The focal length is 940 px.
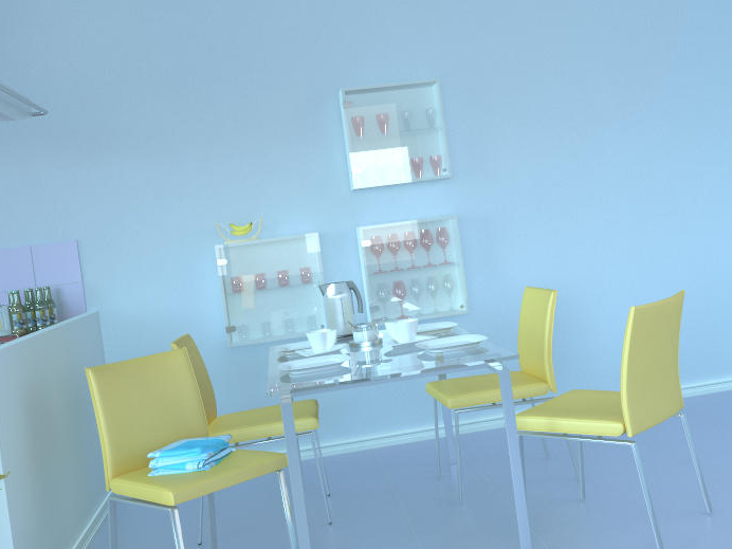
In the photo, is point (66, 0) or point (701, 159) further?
point (701, 159)

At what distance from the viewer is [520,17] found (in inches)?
172

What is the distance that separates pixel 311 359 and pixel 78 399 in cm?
107

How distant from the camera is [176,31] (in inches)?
166

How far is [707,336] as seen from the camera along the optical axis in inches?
178

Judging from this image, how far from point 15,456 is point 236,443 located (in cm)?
79

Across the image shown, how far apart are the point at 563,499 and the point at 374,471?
3.21 feet

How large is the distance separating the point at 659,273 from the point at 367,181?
1.51 m

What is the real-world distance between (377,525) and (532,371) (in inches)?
33.7

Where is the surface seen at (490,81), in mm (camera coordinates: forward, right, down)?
(4365, 585, -906)

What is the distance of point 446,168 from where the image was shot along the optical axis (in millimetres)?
4199

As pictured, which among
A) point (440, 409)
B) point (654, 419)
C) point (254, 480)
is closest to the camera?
point (654, 419)

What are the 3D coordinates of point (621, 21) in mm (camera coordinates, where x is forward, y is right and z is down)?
(4416, 1228, -1217)

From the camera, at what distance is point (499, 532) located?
2.98 meters

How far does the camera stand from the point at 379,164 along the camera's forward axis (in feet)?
13.7

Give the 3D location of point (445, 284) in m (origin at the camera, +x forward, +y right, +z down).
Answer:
(4.22, 0.36, 0.04)

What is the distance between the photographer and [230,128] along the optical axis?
426cm

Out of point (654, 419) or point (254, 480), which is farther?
point (254, 480)

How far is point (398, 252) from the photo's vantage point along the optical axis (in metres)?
4.19

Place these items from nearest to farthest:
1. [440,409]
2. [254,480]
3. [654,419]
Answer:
[654,419] → [254,480] → [440,409]

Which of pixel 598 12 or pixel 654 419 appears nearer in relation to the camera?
pixel 654 419

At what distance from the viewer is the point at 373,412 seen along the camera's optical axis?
4368 mm

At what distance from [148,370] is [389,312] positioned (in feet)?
4.69
